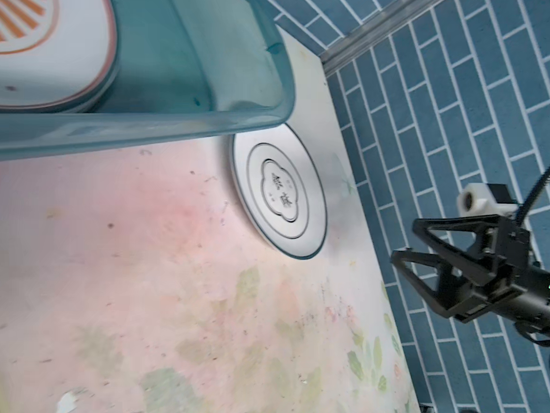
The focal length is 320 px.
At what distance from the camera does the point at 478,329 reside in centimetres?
56.5

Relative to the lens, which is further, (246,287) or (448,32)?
(448,32)

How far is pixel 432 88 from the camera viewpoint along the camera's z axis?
62.0 cm

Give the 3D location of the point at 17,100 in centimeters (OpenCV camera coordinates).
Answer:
(-12.9, -4.9, 17.7)

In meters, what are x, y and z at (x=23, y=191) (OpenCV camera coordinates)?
(-0.147, -0.007, 0.202)

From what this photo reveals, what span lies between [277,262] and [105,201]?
0.189 m

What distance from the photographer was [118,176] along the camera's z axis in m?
0.251

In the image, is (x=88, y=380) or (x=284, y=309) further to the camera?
(x=284, y=309)

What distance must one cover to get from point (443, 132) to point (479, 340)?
0.386 m

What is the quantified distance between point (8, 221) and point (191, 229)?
12.1 cm

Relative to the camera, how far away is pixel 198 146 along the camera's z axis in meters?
0.323

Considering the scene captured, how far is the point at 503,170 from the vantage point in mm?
547

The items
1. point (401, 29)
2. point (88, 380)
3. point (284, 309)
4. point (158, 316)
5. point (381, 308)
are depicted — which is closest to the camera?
point (88, 380)

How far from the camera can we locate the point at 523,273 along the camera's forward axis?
25.8 centimetres

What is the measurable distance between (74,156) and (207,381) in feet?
0.601

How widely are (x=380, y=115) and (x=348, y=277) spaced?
1.184ft

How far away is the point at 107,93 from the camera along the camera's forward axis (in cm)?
25.3

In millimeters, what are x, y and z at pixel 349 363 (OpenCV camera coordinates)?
(106, 207, 422)

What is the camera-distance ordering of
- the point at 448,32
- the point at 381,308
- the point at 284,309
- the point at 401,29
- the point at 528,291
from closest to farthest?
the point at 528,291, the point at 284,309, the point at 381,308, the point at 448,32, the point at 401,29

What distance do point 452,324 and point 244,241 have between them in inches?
19.93

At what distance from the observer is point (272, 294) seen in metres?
0.340

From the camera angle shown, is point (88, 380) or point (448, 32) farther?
point (448, 32)

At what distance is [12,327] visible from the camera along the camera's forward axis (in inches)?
6.91
